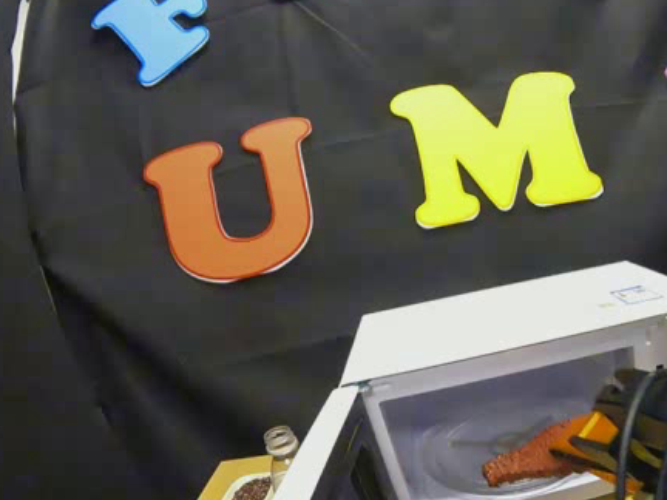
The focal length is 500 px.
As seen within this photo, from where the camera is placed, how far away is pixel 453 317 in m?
0.595

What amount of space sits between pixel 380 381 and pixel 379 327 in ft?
0.657

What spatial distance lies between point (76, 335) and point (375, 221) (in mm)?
640

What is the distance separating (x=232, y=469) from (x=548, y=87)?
39.61 inches

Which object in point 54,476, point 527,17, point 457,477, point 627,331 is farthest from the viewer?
point 527,17

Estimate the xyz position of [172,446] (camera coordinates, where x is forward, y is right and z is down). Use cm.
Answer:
(91.3, -35.8, 43.1)

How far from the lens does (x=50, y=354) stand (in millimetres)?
836

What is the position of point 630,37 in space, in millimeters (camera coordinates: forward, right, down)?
(806, 555, -543)

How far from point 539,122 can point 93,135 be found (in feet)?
2.875

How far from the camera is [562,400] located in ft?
2.072

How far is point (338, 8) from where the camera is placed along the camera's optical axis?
0.887 m

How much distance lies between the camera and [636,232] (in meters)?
0.819

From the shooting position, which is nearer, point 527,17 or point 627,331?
point 627,331

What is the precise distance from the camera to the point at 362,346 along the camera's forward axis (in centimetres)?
56.6

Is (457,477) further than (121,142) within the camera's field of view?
No

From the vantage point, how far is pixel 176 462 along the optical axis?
914mm

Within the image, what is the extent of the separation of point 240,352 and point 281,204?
0.315m

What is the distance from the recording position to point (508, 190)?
2.845 feet

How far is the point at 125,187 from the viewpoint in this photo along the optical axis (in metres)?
0.908

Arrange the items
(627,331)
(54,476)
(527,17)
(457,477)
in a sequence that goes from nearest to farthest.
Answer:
(627,331), (457,477), (54,476), (527,17)

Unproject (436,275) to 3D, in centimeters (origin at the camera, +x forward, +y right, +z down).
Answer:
(88.2, 18.6, 5.1)

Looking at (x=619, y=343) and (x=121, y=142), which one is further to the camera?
(x=121, y=142)

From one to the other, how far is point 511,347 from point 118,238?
0.776 m
